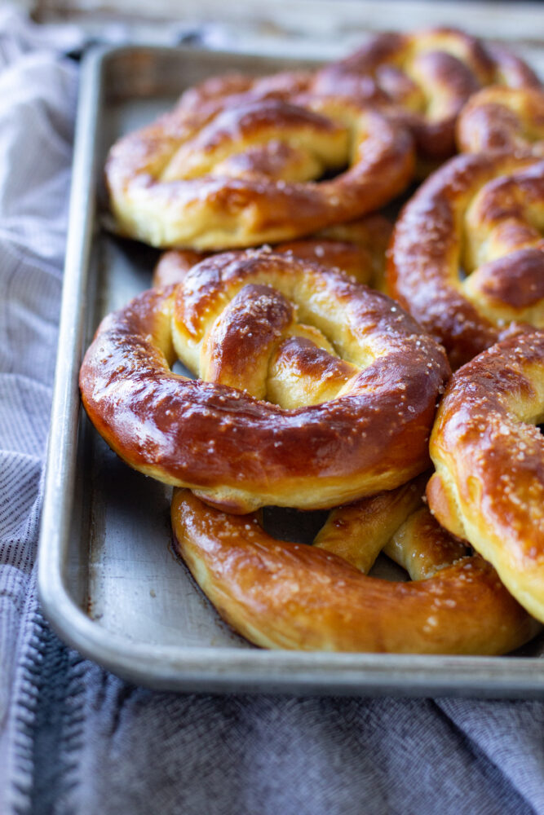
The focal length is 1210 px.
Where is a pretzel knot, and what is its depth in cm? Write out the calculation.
Location: (256, 365)
Endpoints: (83, 372), (435, 398)
Size in pixels = sqrt((435 - 83)^2 + (398 - 372)^2) = 353 px
Physical size ≈ 12.3 cm
Depth = focal length * physical size / size in pixels = 1210 * 12.3 / 353 = 42.2 cm
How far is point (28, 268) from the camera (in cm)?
53.9
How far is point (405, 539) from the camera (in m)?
0.42
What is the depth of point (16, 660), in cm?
38.5
